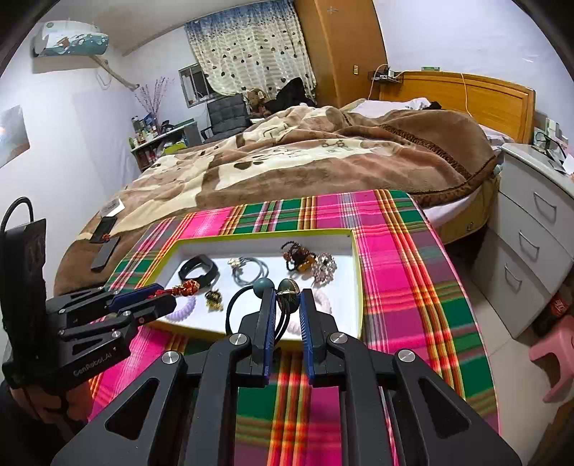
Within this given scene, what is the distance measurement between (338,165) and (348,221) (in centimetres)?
39.2

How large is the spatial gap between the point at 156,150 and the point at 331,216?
8.409 ft

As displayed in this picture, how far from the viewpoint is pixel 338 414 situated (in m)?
0.138

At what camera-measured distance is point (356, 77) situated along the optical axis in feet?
4.834

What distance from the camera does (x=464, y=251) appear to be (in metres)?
0.690

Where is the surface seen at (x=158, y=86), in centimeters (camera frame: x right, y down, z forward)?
(-157.8, -191.1, 188.5)

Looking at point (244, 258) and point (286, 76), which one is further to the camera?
point (286, 76)

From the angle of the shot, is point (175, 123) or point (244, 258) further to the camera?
point (175, 123)

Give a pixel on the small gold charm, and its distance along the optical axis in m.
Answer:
(214, 298), 0.253 m

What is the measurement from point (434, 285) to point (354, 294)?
10.1 cm

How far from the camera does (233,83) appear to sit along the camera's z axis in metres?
2.019

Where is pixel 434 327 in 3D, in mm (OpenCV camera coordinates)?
(152, 89, 174)

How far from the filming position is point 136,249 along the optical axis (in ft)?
1.359

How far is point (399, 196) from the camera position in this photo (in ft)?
1.218

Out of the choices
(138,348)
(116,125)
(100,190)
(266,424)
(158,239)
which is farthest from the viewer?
(116,125)

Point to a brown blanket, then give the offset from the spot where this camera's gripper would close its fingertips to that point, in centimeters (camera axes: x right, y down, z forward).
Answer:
(323, 154), offset (14.0, -35.8, 64.5)

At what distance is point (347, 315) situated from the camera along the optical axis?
8.47 inches

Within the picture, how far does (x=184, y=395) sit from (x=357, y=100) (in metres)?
2.123

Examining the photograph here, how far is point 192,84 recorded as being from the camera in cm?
203.1

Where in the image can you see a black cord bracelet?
(248, 305)
